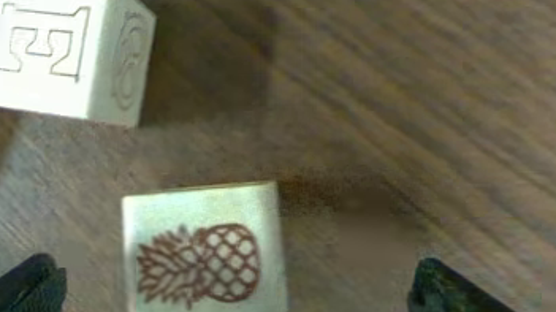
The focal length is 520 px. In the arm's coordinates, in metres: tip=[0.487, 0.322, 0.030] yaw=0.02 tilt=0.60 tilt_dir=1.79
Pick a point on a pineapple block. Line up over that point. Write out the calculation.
Pineapple block: at (203, 265)
Spot straight below the gripper: (234, 280)
Gap right in the picture ≈ -0.006 m
Gap up in the picture ≈ 0.003 m
Picture right, in the arm's axes = (cos(yaw), sin(yaw)) = (cos(0.02), sin(0.02)) = (1.000, 0.020)
Picture up, in the arm's axes = (-sin(yaw), cos(yaw)) = (-0.020, 1.000)
Move = gap right × picture right + gap up × picture up = -0.006 × (1.000, 0.020) + 0.003 × (-0.020, 1.000) = (-0.006, 0.003) m
New position = tip + move = (0.487, 0.322) + (-0.006, 0.003) = (0.481, 0.325) m
Length of the move = √((-0.006)² + 0.003²) = 0.007 m
Lined up before the move (within 0.02 m)? 0.007 < 0.02, so yes
